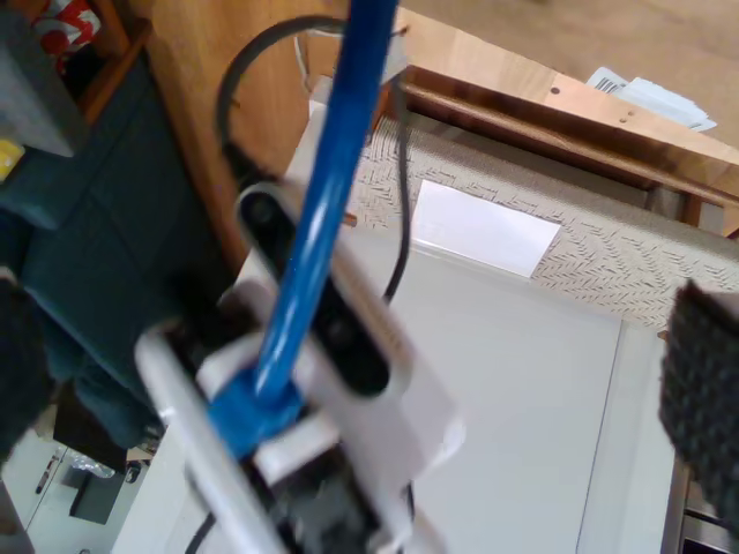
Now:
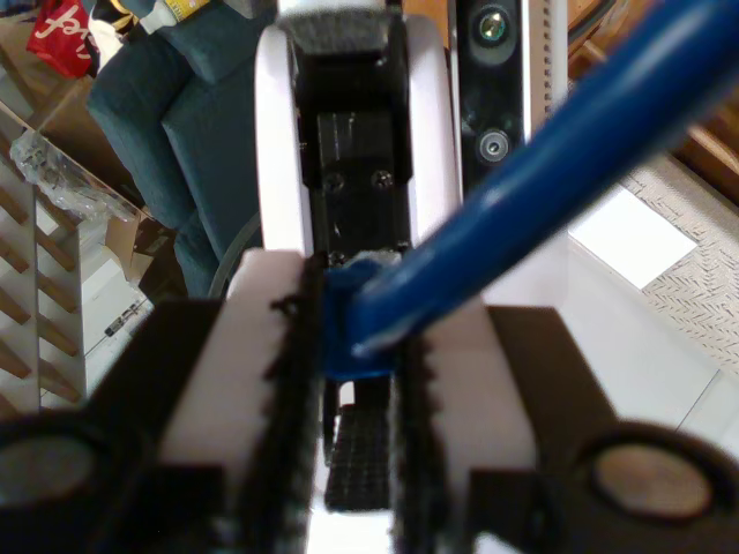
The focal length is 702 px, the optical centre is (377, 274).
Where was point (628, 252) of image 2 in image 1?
[506, 249]
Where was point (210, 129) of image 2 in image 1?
[71, 273]
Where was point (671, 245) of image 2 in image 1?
[539, 232]
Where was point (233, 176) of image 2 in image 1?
[111, 305]
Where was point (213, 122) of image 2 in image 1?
[71, 265]
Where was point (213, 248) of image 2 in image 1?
[116, 380]
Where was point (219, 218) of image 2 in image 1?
[113, 351]
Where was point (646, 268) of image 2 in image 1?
[526, 258]
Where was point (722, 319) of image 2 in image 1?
[607, 278]
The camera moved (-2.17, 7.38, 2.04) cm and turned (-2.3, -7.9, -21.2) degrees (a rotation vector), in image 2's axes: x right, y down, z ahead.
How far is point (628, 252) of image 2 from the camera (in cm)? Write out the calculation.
Same point in image 1: (506, 249)
Lens distortion: small
Corrected for the turn = (506, 249) rotated by (2.3, 7.9, 21.2) degrees = (613, 288)
Shift in y = 288 - 252 = 36 px
Pixels from centre = 288 - 274 = 14 px
Depth = (focal length · move down - pixels from centre · move ahead) / shift = (702 · 7.38 - 14 · 2.04) / 36 = (5180.76 - 28.56) / 36 = 5152.2 / 36 = 143.1 cm
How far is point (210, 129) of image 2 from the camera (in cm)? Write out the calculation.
Same point in image 1: (71, 273)
Lens distortion: small
Corrected for the turn = (71, 273) rotated by (2.3, 7.9, 21.2) degrees = (202, 157)
Shift in y = 157 - 129 = 28 px
Pixels from centre = 157 - 274 = -117 px
Depth = (focal length · move down - pixels from centre · move ahead) / shift = (702 · 7.38 - (-117) · 2.04) / 28 = (5180.76 - (-238.68)) / 28 = 5419.44 / 28 = 193.6 cm
